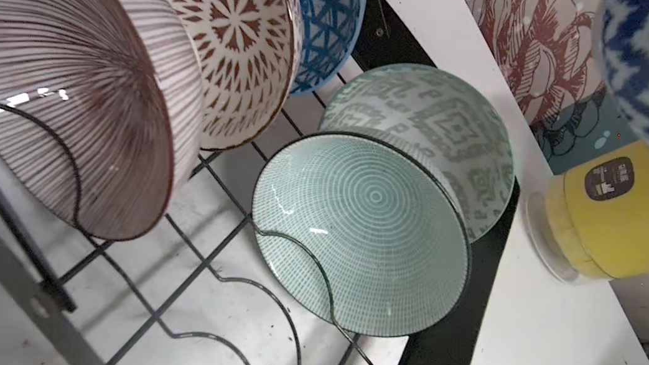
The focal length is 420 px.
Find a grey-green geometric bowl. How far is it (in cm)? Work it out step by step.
Pixel: (439, 124)
Edges: (354, 78), (511, 193)
Apparent span = √((511 − 354)² + (193 − 78)²) = 195 px
True span ≈ 10.8 cm
Distance from the camera = focal length × true span / apparent span = 420 × 10.8 / 195 = 23.3 cm
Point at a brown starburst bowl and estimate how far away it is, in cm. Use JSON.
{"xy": [218, 15], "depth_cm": 24.0}
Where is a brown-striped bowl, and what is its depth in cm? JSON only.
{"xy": [56, 80], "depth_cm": 19.1}
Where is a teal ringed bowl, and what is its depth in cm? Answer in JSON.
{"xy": [368, 235], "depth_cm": 22.9}
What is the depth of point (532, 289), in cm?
40.9
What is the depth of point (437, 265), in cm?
20.2
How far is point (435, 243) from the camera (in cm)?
20.0
